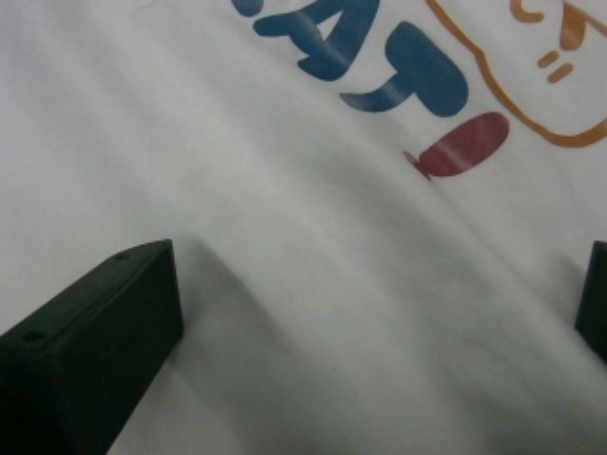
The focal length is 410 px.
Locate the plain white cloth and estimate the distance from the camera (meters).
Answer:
[319, 236], 0.104 meters

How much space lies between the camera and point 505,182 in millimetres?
106

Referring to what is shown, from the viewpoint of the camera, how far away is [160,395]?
9.0 cm

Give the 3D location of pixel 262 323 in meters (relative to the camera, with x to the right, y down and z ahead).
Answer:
(-0.010, 0.023, 0.101)

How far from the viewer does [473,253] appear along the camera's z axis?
95 mm

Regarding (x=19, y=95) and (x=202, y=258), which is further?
(x=19, y=95)

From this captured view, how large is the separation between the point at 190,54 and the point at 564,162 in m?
0.109

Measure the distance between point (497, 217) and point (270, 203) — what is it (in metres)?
0.059

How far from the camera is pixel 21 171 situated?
4.83 inches

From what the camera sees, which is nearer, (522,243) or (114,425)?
(114,425)

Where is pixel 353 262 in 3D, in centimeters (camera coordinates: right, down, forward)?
(1.3, 0.9, 10.2)

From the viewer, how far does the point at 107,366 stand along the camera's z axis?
65mm

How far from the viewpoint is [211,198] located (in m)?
0.111

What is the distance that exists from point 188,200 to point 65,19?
0.073 metres

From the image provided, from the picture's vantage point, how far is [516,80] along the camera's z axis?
11.5 cm

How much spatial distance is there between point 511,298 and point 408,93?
0.061 meters

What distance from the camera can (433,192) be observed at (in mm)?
101

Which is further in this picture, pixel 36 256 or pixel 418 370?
pixel 36 256
